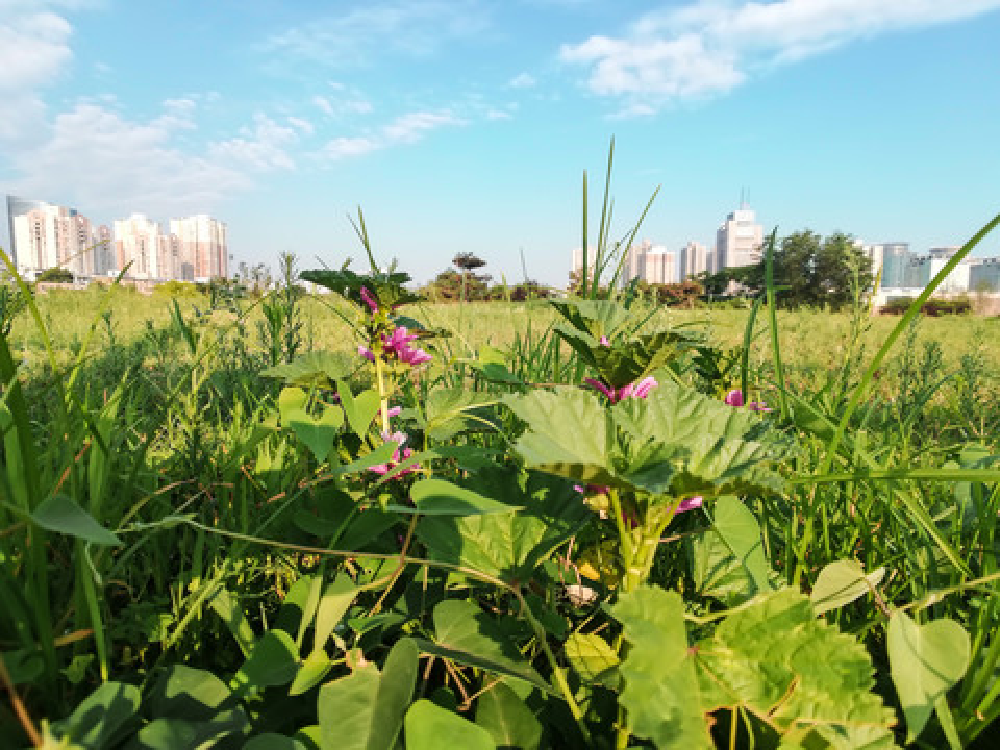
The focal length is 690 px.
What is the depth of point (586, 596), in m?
0.382
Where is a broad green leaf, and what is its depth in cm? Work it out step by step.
Position in the image: (509, 530)
Edge pixels: (428, 548), (582, 501)
Size in pixels = sqrt((582 - 428)^2 + (548 - 501)^2) = 161 px
Actual size ≈ 7.6 cm
Distance from the camera = focal length * actual size / size in pixels = 690 * 7.6 / 161 = 32.6 cm
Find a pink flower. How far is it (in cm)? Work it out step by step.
Position in the image: (623, 390)
Edge pixels: (584, 382), (659, 384)
Size in pixels = sqrt((659 - 584)^2 + (384 - 382)^2) = 75 px
Actual size ≈ 4.0 cm
Distance from the camera = focal length * actual size / size in pixels = 690 * 4.0 / 75 = 36.8 cm
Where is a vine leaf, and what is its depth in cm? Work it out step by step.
Position in the image: (923, 665)
Edge pixels: (911, 740), (934, 621)
Size in pixels = sqrt((934 - 911)^2 + (740 - 621)^2) = 121 px
Actual size ≈ 4.9 cm
Distance from the camera = focal length * actual size / size in pixels = 690 * 4.9 / 121 = 27.9 cm
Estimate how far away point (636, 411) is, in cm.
31.2
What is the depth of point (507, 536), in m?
0.329
